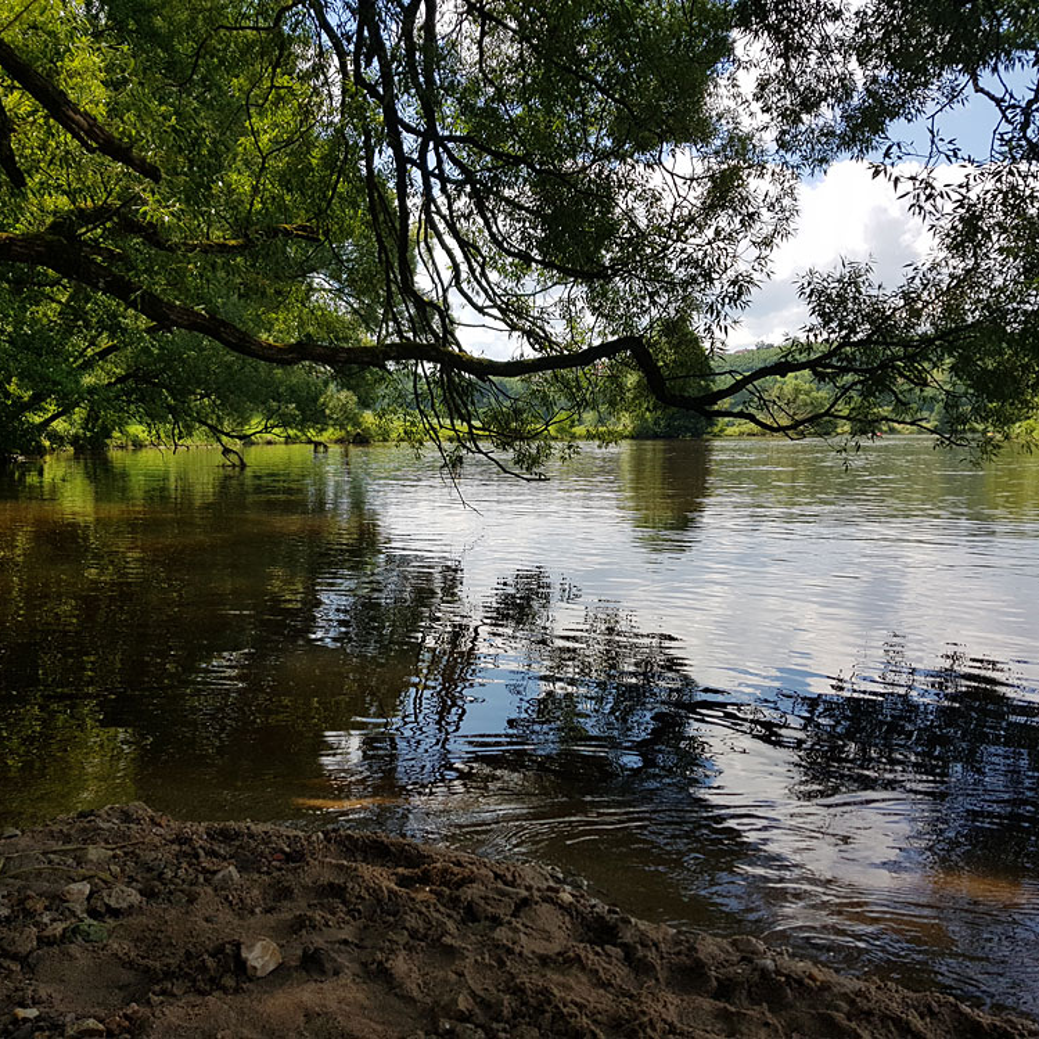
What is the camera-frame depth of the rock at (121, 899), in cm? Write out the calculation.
Edges: (99, 899), (142, 899)
Real span across the line of sight: about 18.1 cm
Apparent span = 142 - 99 = 43 px
Focal length: about 930 px
Depth = focal length * real span / apparent span = 930 * 18.1 / 43 = 391.5 cm
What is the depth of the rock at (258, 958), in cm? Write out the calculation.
Edges: (243, 963), (280, 950)
Real span across the line of sight: about 14.9 cm
Apparent span = sqrt((280 - 243)^2 + (963 - 950)^2) = 39 px
Depth = focal length * real span / apparent span = 930 * 14.9 / 39 = 355.3 cm
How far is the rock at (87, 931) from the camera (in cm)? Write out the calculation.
Edges: (70, 927), (108, 935)
Real span across the line of sight: about 15.4 cm
Apparent span = sqrt((108 - 70)^2 + (935 - 927)^2) = 39 px
Depth = focal length * real span / apparent span = 930 * 15.4 / 39 = 367.2 cm
